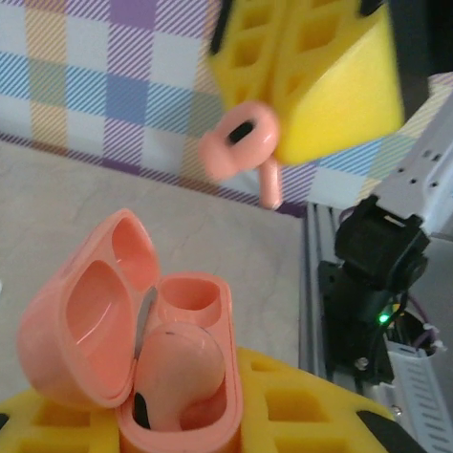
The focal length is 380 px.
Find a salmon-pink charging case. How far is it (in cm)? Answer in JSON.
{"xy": [81, 358], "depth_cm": 5.5}
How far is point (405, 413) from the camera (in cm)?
36.4
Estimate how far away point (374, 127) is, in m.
0.101
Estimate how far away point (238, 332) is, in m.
0.424
